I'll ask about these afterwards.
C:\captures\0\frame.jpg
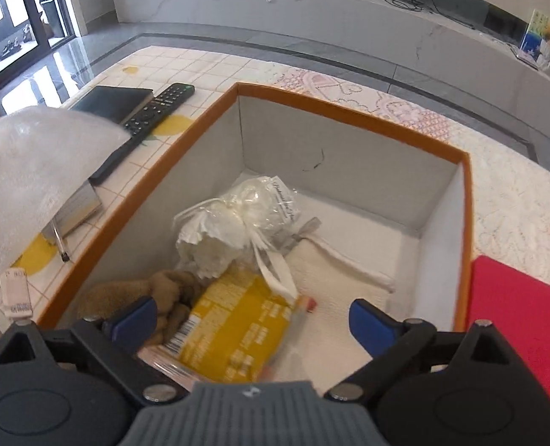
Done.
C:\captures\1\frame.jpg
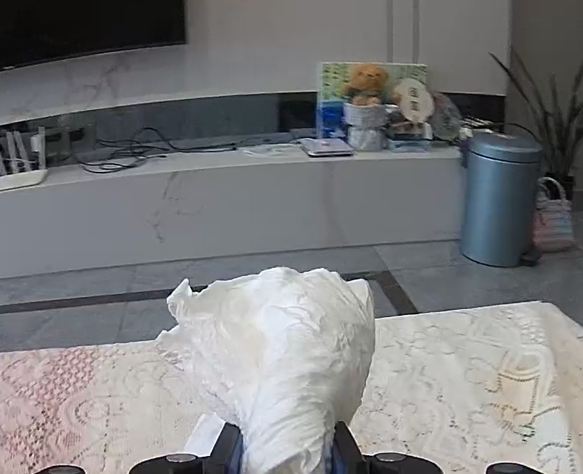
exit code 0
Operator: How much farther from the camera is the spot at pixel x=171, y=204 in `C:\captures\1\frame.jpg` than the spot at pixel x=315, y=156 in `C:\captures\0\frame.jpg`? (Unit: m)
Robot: 1.292 m
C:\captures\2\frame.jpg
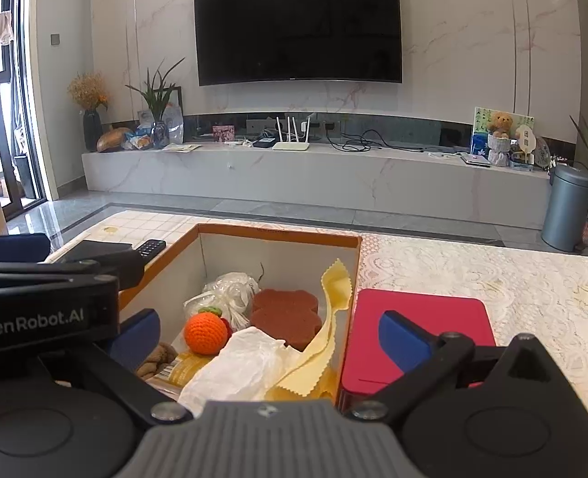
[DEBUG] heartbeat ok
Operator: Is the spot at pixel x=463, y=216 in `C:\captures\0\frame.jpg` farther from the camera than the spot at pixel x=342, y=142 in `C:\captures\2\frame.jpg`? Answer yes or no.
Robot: No
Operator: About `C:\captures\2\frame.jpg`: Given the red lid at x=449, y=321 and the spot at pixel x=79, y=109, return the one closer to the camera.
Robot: The red lid at x=449, y=321
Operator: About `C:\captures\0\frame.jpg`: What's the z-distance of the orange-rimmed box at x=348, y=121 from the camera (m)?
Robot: About 0.235 m
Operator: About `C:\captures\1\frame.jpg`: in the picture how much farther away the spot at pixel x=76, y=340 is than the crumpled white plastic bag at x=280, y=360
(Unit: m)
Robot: About 1.087 m
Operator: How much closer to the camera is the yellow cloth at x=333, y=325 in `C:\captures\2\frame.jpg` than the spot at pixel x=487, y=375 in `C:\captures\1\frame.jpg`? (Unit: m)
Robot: 0.198 m
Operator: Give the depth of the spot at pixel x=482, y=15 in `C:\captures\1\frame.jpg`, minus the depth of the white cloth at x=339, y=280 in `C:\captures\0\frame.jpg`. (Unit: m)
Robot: 1.449 m
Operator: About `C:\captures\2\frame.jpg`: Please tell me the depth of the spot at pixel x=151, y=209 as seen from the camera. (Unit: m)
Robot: About 1.790 m
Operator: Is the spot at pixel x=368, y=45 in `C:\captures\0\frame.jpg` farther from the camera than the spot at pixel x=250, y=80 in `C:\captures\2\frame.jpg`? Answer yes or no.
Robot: No
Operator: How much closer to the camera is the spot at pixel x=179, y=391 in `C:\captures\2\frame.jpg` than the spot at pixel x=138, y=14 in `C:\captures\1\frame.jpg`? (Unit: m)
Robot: 1.240 m
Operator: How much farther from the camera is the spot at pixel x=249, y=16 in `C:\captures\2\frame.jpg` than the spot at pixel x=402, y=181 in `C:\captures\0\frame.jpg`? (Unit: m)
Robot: 1.284 m
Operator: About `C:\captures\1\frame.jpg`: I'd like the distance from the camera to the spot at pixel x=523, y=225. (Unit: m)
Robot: About 1.531 m
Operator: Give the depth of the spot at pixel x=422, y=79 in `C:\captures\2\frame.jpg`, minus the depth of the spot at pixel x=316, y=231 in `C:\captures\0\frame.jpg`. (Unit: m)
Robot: 1.274 m
